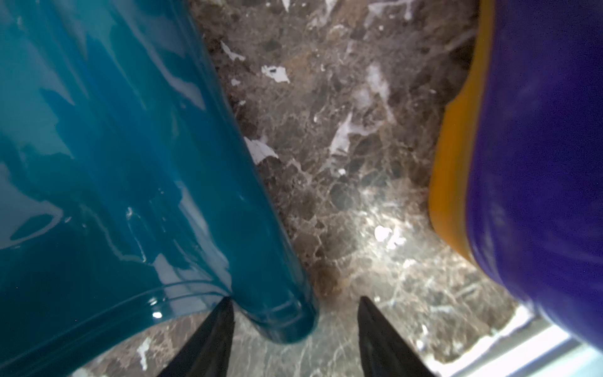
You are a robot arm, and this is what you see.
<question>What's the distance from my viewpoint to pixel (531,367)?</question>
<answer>About 11.0 centimetres from the camera.</answer>
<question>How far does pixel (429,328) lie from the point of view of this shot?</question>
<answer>Estimated at 11.2 centimetres.</answer>
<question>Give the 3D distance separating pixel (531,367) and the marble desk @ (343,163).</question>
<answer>Roughly 14.1 centimetres.</answer>
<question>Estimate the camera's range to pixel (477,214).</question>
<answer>7.1 centimetres, roughly.</answer>
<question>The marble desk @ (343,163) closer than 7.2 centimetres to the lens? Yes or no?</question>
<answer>no</answer>
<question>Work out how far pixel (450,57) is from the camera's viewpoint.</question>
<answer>I'd say 9.9 centimetres.</answer>
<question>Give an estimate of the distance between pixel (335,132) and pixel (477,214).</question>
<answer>About 6.4 centimetres apart.</answer>
